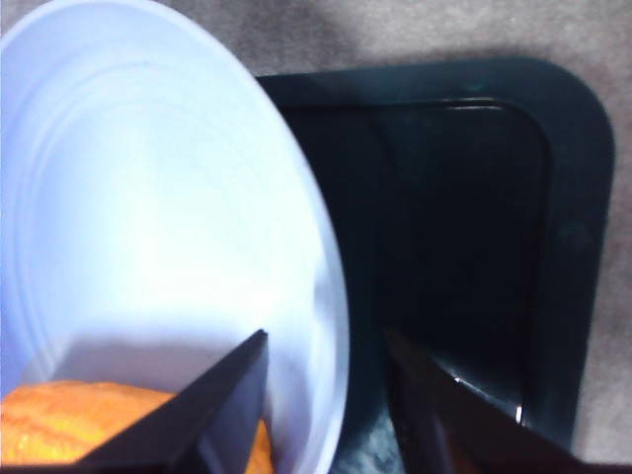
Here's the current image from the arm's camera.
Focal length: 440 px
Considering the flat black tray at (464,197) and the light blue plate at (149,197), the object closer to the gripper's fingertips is the flat black tray.
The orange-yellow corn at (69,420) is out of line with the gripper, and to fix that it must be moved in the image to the right.
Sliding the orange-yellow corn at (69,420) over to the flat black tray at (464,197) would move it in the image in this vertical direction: up.
